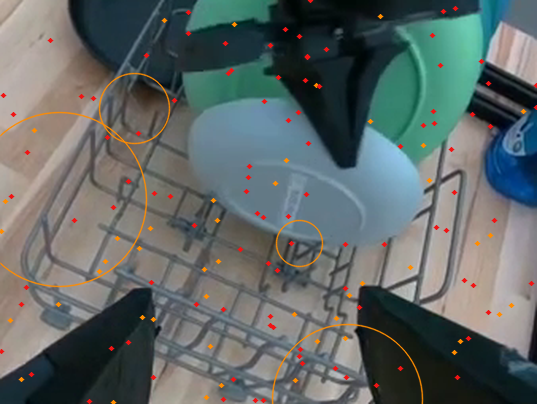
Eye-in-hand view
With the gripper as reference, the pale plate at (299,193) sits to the right.
